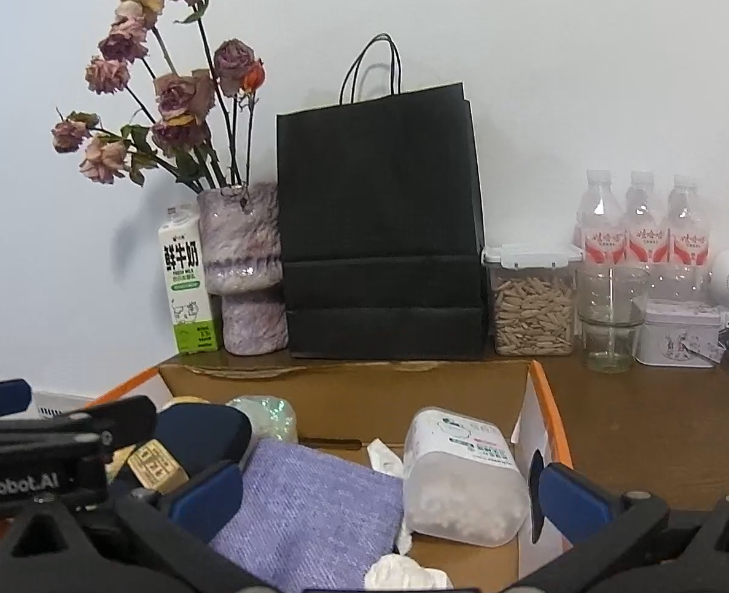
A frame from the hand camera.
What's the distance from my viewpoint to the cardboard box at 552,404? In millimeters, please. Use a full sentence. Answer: Looking through the camera, the cardboard box at 552,404 is about 233 mm away.
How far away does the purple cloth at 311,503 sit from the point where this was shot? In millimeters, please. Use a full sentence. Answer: The depth of the purple cloth at 311,503 is 215 mm.
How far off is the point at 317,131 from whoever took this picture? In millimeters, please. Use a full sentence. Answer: The photo places the point at 317,131 at a depth of 553 mm.
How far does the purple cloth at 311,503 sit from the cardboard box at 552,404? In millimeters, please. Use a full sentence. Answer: distance from the cardboard box at 552,404 to the purple cloth at 311,503 is roughly 141 mm
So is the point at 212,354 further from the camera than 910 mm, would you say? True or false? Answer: false
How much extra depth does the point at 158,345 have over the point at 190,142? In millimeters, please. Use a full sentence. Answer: How much farther the point at 158,345 is than the point at 190,142 from the camera: 322 mm.
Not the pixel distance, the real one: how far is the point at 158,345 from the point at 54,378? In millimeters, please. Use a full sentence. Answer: The estimated distance from the point at 54,378 to the point at 158,345 is 475 mm.
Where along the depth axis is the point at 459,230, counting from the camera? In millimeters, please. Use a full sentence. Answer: The point at 459,230 appears at a camera distance of 508 mm.
